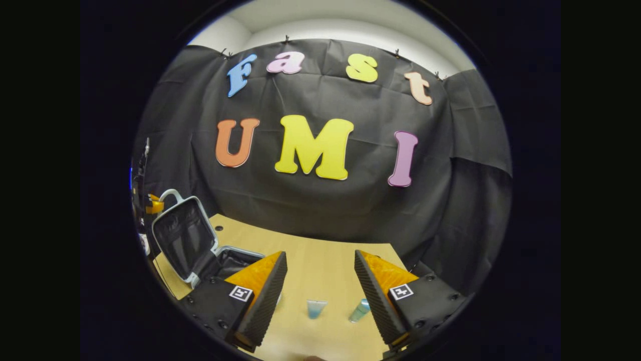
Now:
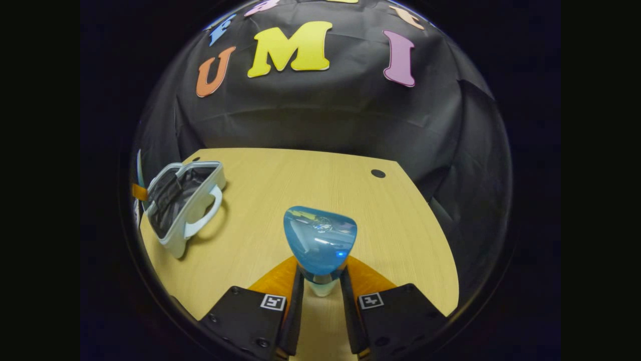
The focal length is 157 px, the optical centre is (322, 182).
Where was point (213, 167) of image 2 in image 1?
[258, 257]
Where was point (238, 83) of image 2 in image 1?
[264, 170]
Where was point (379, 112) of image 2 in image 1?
[380, 211]
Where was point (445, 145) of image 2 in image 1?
[430, 223]
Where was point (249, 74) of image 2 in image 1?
[276, 167]
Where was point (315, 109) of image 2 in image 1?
[331, 210]
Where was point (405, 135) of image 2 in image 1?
[398, 224]
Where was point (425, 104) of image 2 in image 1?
[416, 196]
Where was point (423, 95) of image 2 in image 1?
[417, 186]
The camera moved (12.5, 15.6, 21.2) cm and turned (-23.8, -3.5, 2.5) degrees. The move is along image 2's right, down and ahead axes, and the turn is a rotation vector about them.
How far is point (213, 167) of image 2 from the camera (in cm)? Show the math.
Match in image 1: (258, 257)
Lens distortion: too large to triangulate
Depth by eye ~ 39.0 cm
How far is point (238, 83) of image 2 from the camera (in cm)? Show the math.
Match in image 1: (264, 170)
Lens distortion: too large to triangulate
Depth by eye ~ 50.5 cm
